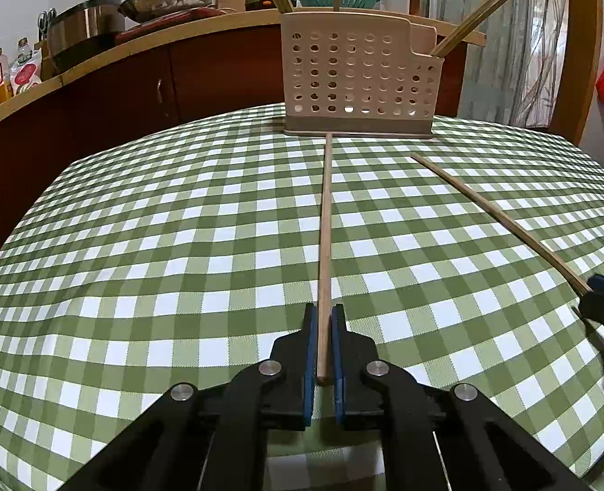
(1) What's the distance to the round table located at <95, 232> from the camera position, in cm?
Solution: 19.6
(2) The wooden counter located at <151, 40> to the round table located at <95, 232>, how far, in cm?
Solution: 54.8
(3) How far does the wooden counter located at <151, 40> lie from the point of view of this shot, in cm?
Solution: 44.9
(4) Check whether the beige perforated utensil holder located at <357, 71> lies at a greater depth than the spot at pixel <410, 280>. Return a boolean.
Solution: True
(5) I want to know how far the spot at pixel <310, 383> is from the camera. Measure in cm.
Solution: 7.4
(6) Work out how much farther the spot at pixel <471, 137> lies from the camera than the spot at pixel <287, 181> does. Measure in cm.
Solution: 9.1
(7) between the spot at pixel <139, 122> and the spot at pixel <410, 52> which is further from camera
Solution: spot at pixel <139, 122>
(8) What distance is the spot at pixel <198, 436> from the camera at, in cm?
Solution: 5.8
